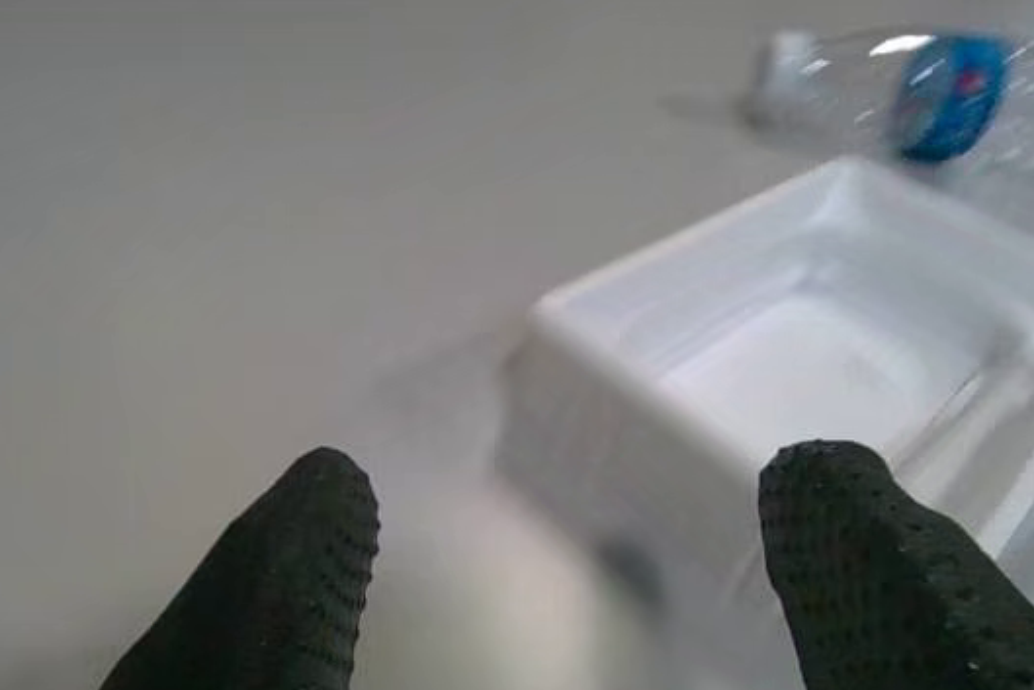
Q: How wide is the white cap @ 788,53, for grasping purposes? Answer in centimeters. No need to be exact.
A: 2 centimeters
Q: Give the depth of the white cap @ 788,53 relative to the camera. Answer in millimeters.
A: 336 millimeters
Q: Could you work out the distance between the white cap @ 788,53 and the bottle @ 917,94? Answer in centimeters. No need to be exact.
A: 6 centimeters
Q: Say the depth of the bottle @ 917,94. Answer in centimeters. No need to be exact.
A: 33 centimeters
